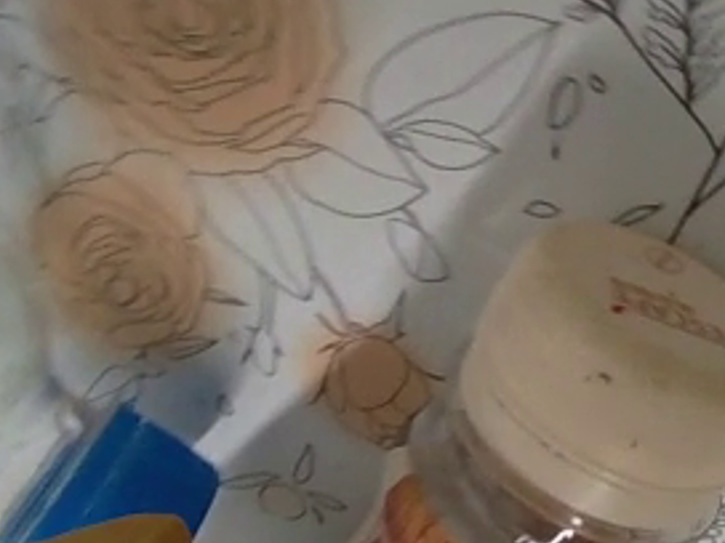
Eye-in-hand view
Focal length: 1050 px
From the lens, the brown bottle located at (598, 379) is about 0.098 m away.
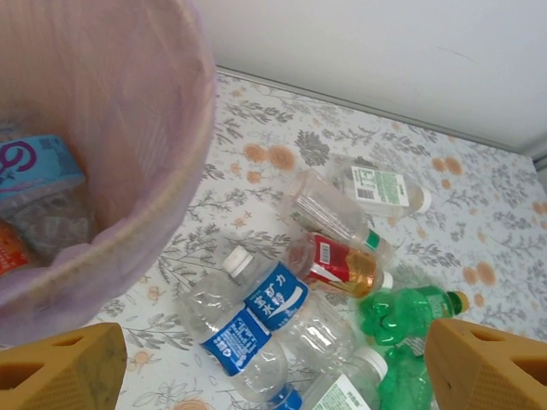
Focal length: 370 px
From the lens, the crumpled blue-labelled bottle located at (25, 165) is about 0.261 m away.
